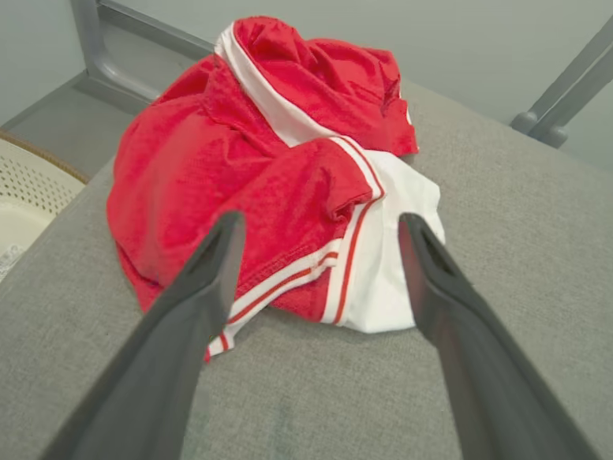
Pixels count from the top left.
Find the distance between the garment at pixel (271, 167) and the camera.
0.231 m
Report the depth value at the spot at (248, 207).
0.224 m
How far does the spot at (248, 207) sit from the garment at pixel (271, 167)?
0.029 m
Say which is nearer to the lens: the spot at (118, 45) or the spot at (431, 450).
the spot at (431, 450)
